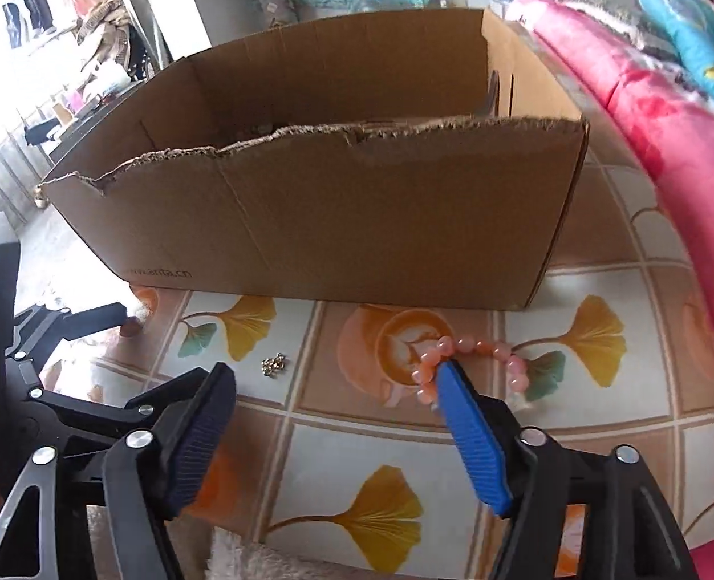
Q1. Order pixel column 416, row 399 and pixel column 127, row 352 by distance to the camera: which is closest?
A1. Pixel column 416, row 399

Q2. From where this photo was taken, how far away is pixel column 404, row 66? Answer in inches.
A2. 10.3 inches

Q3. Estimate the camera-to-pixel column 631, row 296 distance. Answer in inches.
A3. 6.1 inches

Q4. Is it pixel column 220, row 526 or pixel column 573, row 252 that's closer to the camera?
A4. Pixel column 220, row 526

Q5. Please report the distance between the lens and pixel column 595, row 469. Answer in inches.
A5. 2.6 inches

